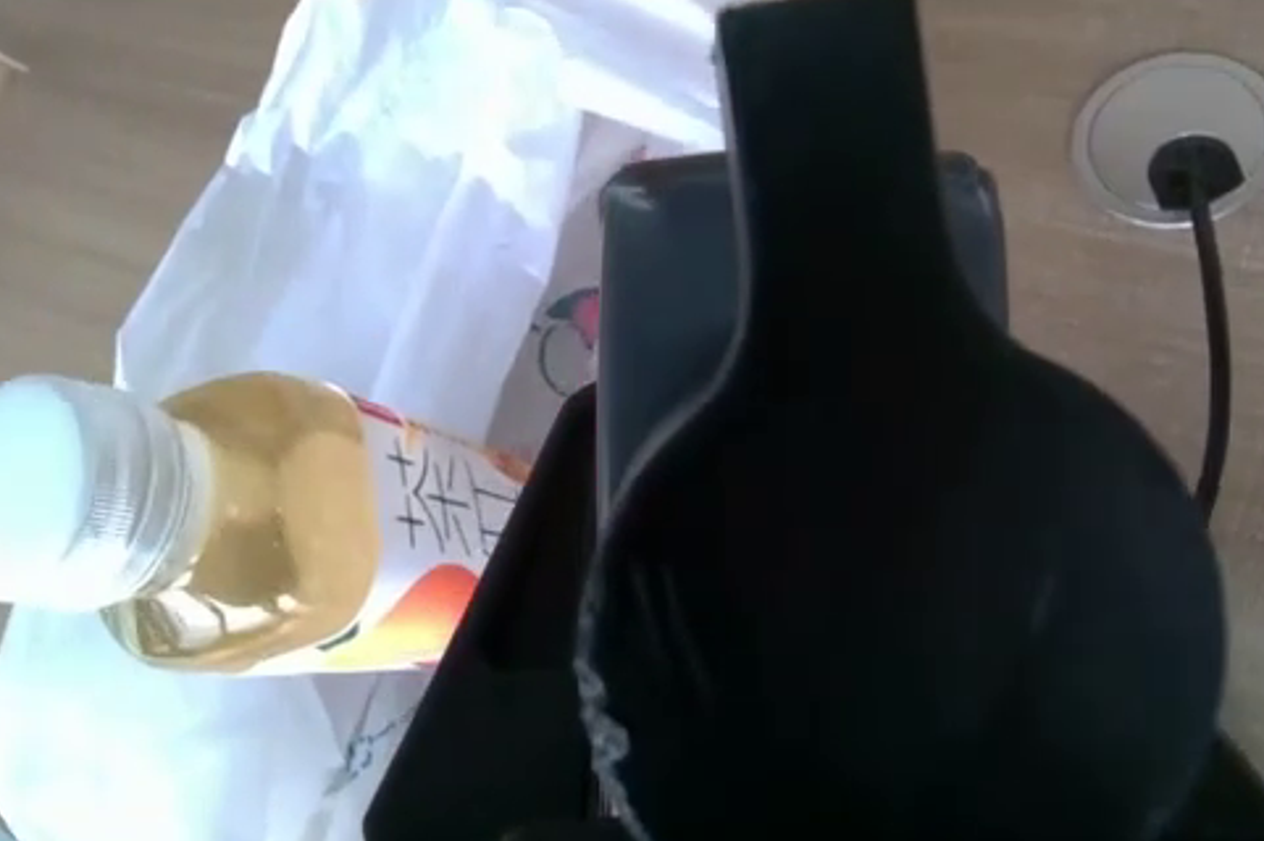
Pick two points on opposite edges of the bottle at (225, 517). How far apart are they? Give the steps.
True size ≈ 6.4 cm
Edges: (225, 379), (225, 671)
Apparent size = 671 - 379 = 292 px
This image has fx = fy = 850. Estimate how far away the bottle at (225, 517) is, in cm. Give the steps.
Depth = focal length · true size / apparent size = 850 · 6.4 / 292 = 18.6 cm
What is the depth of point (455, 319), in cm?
30.0
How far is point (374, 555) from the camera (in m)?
0.196
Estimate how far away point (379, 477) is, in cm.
19.8
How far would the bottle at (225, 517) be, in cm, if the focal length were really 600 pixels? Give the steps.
Depth = focal length · true size / apparent size = 600 · 6.4 / 292 = 13.2 cm
